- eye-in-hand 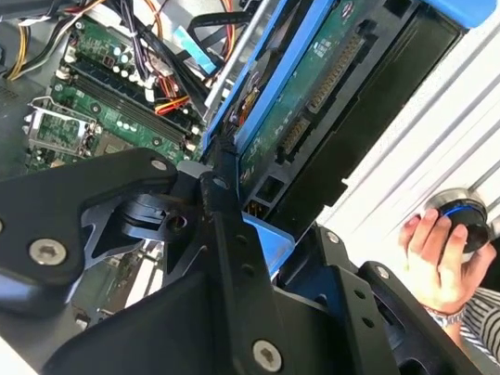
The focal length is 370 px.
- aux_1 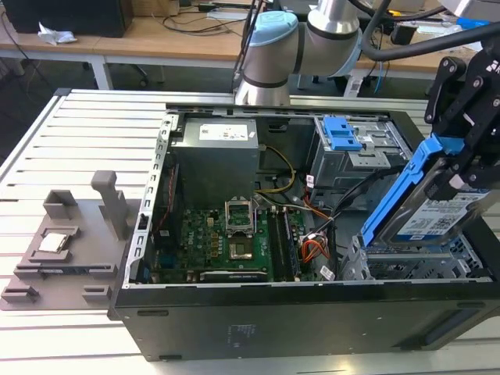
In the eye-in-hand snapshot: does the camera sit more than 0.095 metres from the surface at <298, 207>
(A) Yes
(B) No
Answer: A
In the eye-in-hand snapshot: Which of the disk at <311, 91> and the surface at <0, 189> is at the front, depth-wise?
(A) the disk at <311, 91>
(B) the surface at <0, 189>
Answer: B
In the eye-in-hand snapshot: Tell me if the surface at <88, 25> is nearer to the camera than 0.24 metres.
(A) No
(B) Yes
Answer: A
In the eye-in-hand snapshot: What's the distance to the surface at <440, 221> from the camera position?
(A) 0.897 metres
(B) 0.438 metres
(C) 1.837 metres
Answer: B
